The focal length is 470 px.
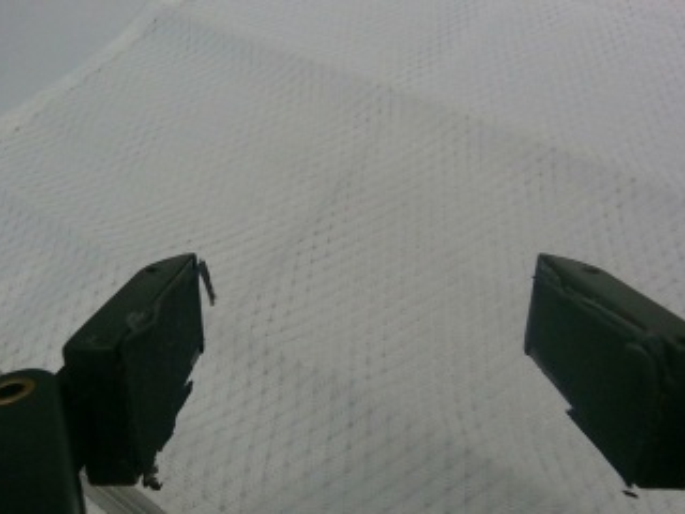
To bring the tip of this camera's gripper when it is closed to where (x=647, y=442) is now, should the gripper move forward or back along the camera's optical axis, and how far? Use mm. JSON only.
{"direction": "back", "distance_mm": 40}

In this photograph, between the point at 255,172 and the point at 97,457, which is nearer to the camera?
the point at 97,457

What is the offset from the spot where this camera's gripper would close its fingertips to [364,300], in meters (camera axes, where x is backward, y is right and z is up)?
(-0.081, 0.005, -0.010)

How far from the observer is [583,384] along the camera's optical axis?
85 mm

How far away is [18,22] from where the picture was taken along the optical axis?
12.00 inches

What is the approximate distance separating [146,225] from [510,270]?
0.165 meters

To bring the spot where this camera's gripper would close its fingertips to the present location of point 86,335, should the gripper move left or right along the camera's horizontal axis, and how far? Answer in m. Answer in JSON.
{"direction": "left", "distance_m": 0.043}

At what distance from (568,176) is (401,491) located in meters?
0.167

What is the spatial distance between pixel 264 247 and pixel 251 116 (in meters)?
0.086

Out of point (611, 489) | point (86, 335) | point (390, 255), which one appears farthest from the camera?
point (390, 255)

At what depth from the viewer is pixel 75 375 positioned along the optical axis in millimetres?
66

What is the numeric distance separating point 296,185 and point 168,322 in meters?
0.154

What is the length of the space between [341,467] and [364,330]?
5.2 cm

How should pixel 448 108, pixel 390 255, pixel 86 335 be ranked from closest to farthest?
pixel 86 335
pixel 390 255
pixel 448 108

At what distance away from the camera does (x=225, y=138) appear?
24.3 cm

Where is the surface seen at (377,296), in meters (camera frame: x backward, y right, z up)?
(-0.195, 0.015, -0.017)

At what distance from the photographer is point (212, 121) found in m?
0.250

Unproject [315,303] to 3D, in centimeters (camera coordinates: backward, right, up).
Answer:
(-19.3, -1.1, -1.9)

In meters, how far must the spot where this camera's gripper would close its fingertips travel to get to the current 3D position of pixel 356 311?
0.080

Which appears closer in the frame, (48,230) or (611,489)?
(611,489)

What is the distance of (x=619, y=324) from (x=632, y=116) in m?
0.225

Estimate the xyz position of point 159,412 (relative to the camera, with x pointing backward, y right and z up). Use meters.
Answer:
(-0.076, -0.031, -0.026)

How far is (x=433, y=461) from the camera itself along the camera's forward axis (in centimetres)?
16.2

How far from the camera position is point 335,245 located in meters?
0.208

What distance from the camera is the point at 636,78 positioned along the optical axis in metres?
0.270

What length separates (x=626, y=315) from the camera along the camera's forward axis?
77mm

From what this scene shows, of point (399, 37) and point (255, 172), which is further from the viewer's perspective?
point (399, 37)
